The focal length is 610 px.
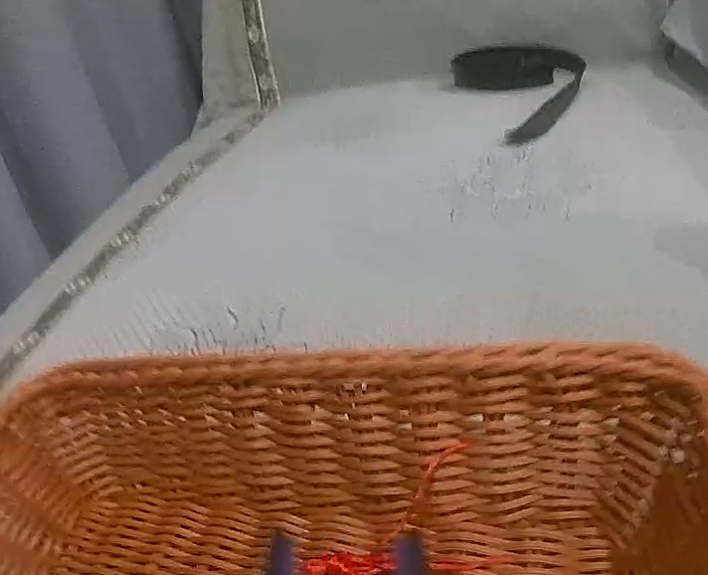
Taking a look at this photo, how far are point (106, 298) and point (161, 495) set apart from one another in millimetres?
255

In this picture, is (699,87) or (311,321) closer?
(311,321)

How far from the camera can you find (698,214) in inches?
15.50

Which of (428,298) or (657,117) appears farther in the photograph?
(657,117)

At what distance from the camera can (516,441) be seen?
19.5cm

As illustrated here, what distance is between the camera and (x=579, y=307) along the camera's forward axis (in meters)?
0.318

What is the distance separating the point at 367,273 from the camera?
392 millimetres

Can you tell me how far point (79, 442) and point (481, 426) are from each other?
0.179 meters

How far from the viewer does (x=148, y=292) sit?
44.5 cm

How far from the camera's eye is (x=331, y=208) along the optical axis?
0.494 meters

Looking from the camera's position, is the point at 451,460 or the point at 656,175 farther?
the point at 656,175

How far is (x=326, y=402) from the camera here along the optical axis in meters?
0.212

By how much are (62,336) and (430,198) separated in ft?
0.982

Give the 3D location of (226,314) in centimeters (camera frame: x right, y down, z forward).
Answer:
(-8.1, 1.6, 38.7)

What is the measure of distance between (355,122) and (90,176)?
1.169 feet

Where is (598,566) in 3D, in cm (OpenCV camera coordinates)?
(8.2, 8.9, 17.5)

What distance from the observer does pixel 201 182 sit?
2.162 ft

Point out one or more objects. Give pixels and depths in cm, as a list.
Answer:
- wicker basket (152, 456): 24.9 cm
